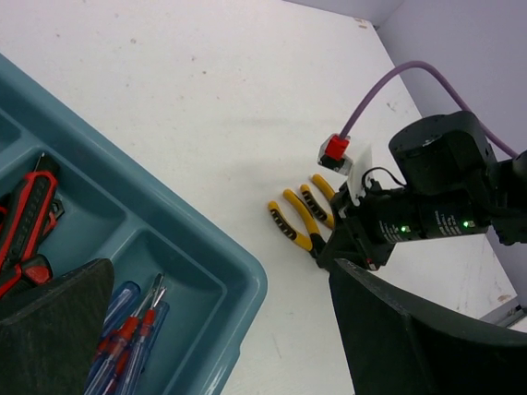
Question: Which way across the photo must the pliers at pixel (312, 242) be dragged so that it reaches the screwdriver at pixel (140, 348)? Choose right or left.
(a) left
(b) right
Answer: a

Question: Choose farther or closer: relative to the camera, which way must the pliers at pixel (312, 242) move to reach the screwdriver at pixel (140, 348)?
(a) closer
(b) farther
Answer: a

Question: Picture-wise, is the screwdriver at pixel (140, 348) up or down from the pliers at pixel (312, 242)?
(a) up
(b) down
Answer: b

